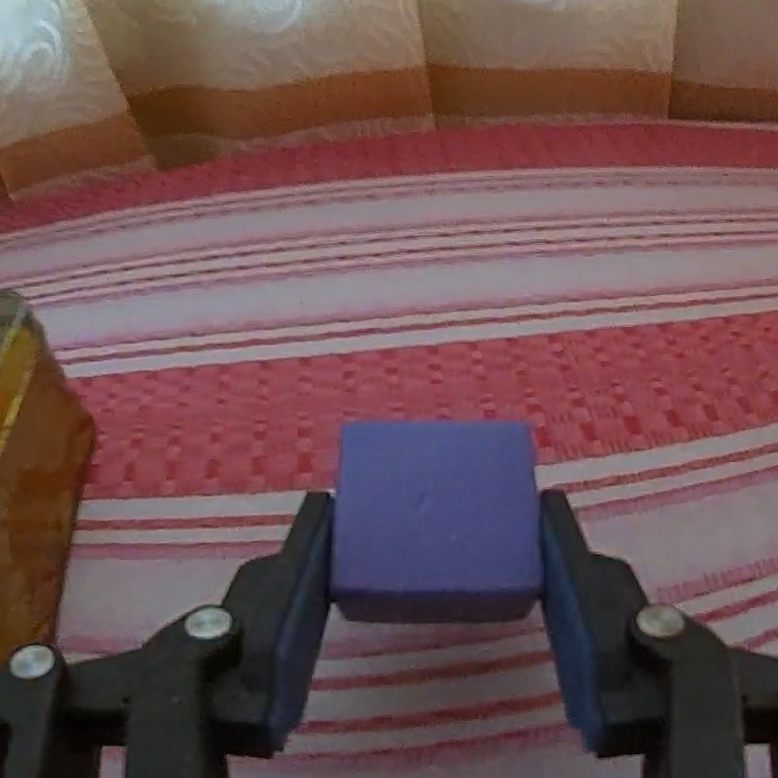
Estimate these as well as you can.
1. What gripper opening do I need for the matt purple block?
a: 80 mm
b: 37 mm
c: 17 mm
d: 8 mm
b
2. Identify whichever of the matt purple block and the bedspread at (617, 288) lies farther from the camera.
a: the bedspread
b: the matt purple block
a
